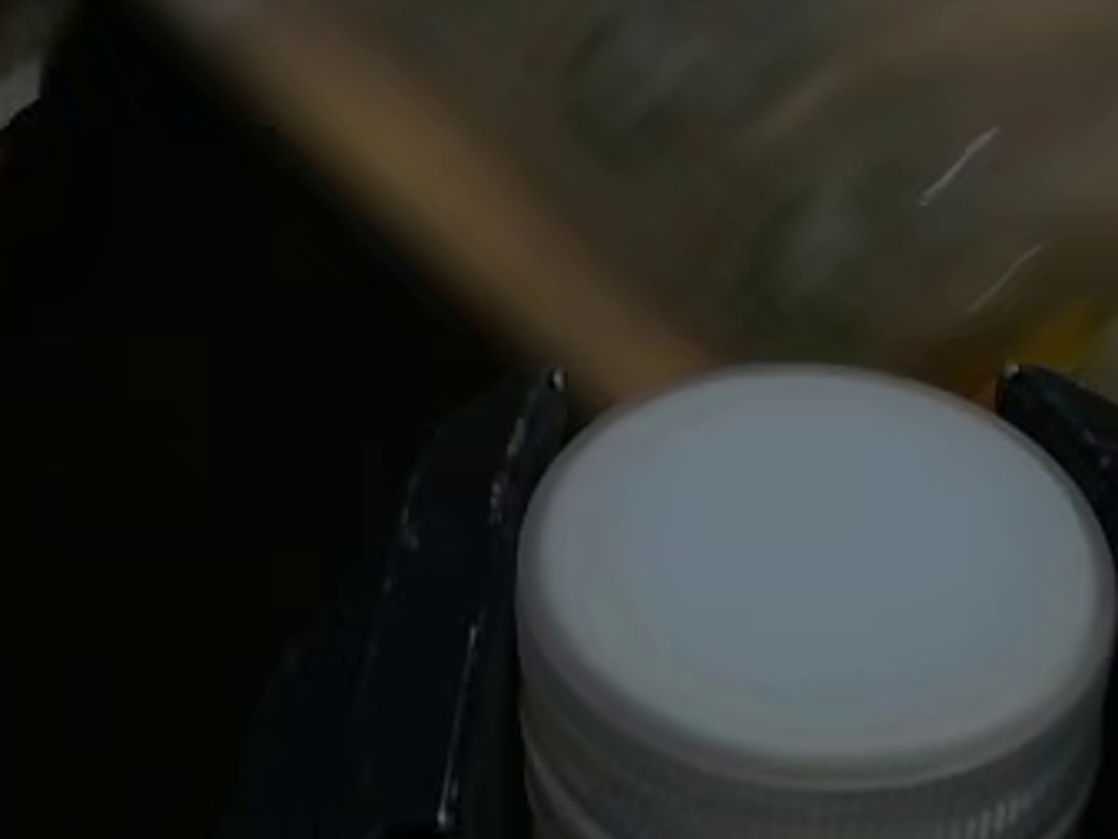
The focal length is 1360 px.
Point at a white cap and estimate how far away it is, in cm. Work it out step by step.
Position in the image: (814, 618)
Opposite edges: (522, 679), (1106, 679)
Size in the image = 1106 - 522 = 584 px
Actual size ≈ 3.1 cm
Distance = focal length × actual size / size in the image = 1360 × 3.1 / 584 = 7.2 cm
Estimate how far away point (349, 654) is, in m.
0.068
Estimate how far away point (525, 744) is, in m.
0.074
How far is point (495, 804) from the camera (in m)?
0.068
